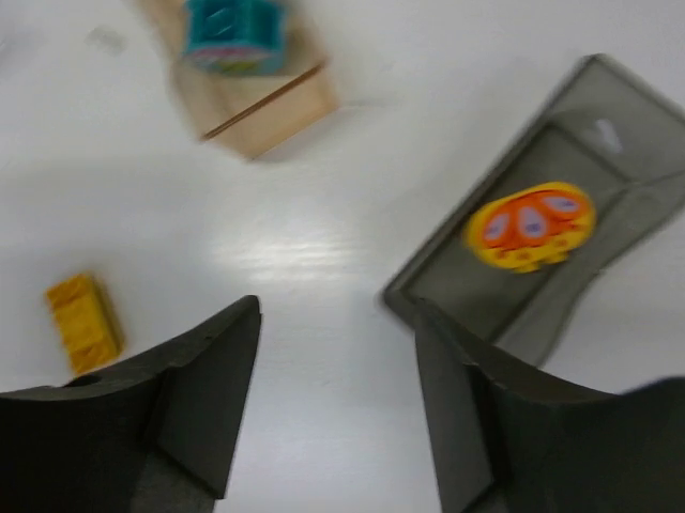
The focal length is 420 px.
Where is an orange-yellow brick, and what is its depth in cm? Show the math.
Location: (91, 342)
Edge pixels: (59, 331), (107, 313)
Span in pixels = sqrt((107 - 59)^2 + (331 - 313)^2) = 51 px
Real span: about 3.2 cm
Depth = focal length * real span / span in pixels = 420 * 3.2 / 51 = 26.4 cm
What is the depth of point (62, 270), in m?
0.30
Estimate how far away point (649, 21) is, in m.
0.26
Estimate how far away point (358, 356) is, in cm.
27.1
